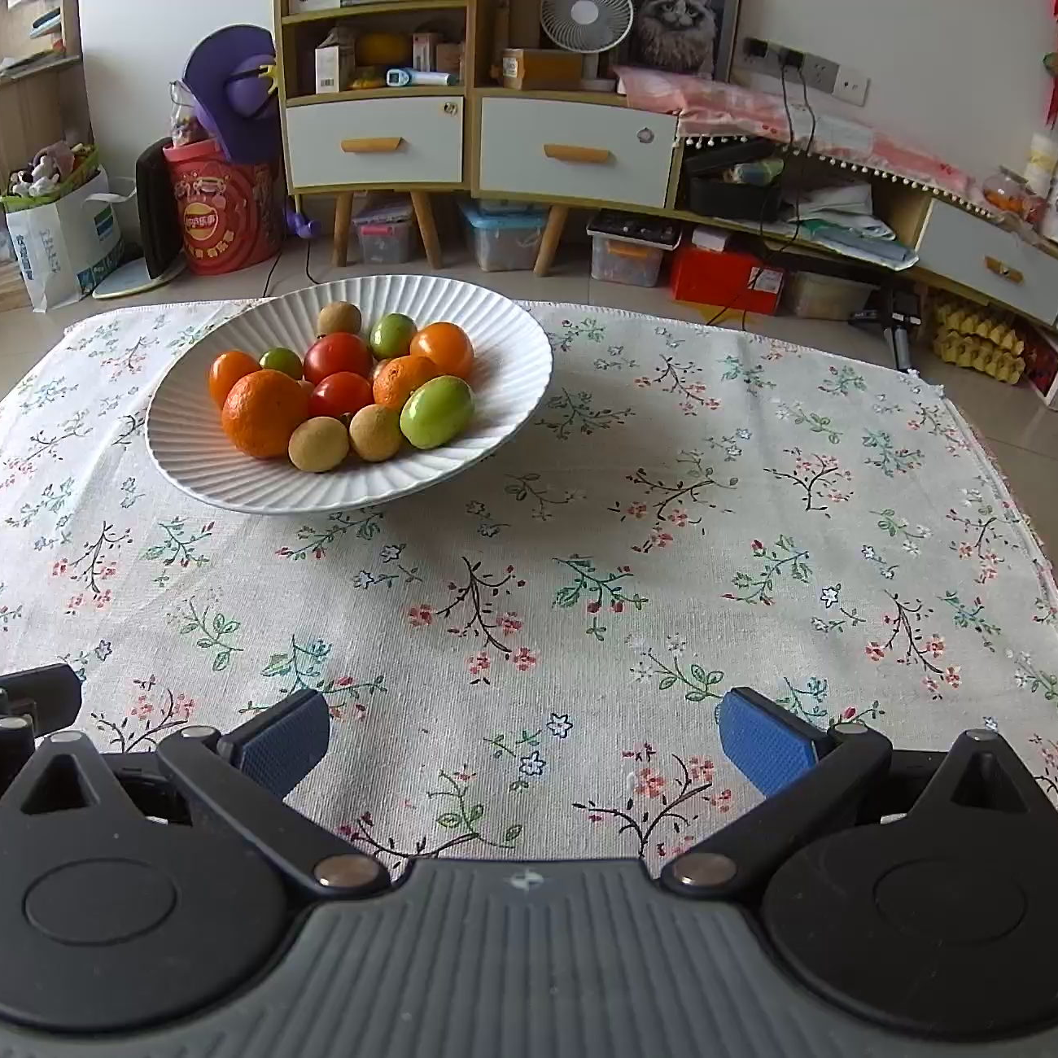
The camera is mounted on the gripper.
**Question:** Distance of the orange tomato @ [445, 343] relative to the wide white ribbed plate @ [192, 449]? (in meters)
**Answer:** 0.134 m

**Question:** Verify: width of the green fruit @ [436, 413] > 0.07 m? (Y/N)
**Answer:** N

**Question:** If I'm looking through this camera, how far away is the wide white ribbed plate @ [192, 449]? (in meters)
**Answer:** 0.251 m

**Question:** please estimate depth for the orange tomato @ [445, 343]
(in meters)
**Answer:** 0.287 m

